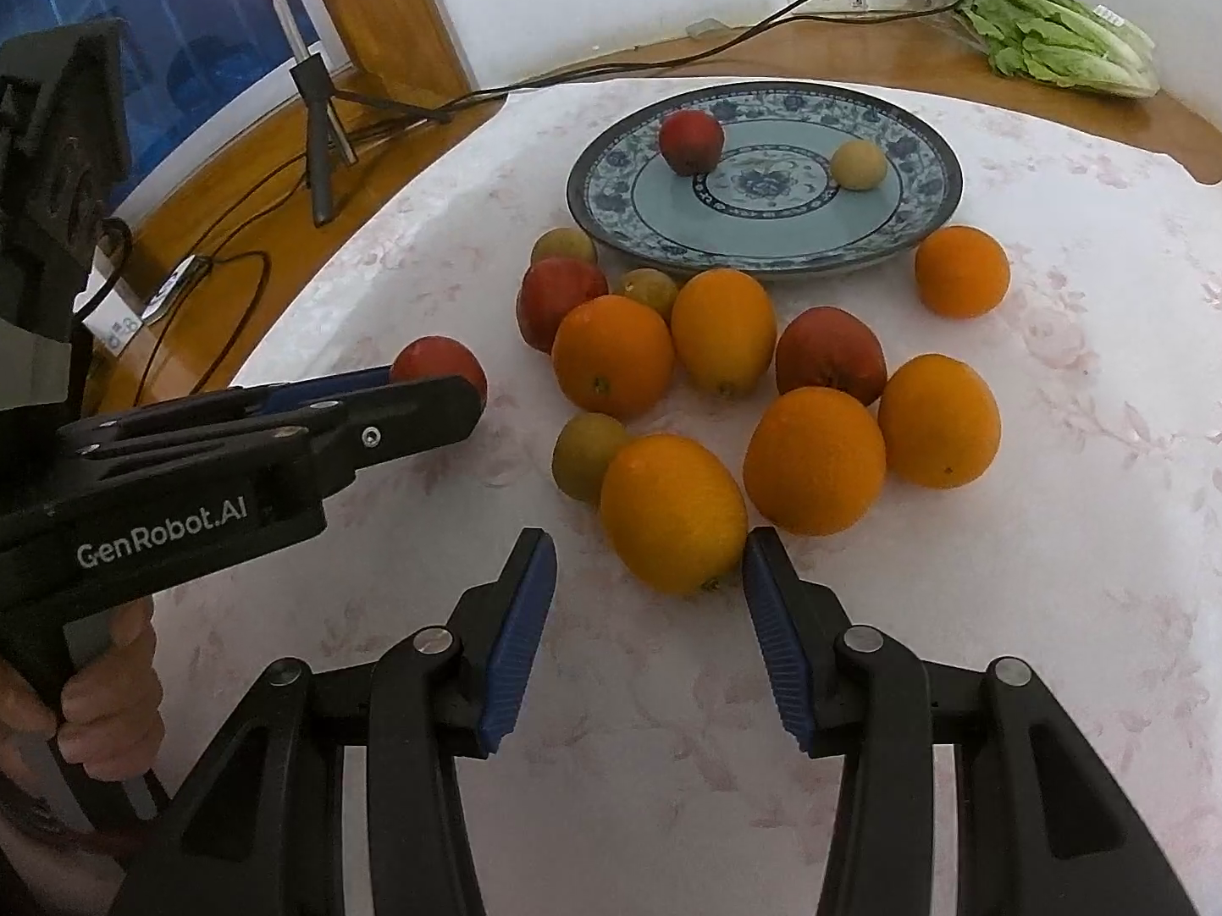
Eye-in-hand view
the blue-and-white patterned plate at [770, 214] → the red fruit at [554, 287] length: 10 cm
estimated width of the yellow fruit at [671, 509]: 3 cm
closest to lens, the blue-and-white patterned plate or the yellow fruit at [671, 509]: The yellow fruit
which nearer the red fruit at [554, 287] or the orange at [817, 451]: The orange
